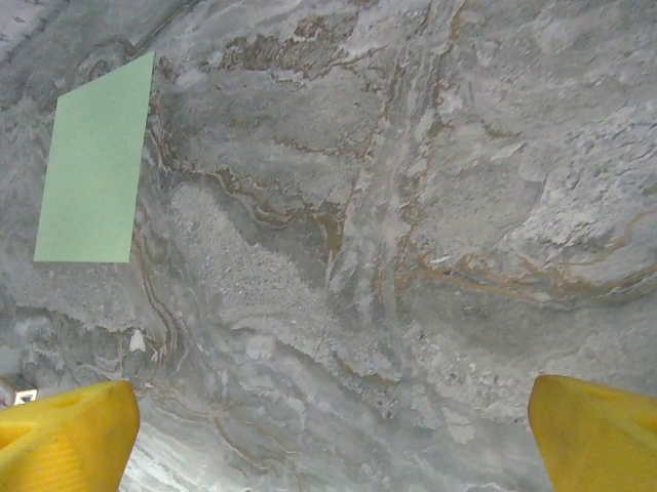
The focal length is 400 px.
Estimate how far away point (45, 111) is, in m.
0.491
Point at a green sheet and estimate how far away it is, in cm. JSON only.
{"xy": [92, 174], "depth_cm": 40.1}
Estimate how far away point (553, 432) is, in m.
0.085
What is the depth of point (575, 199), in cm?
16.6
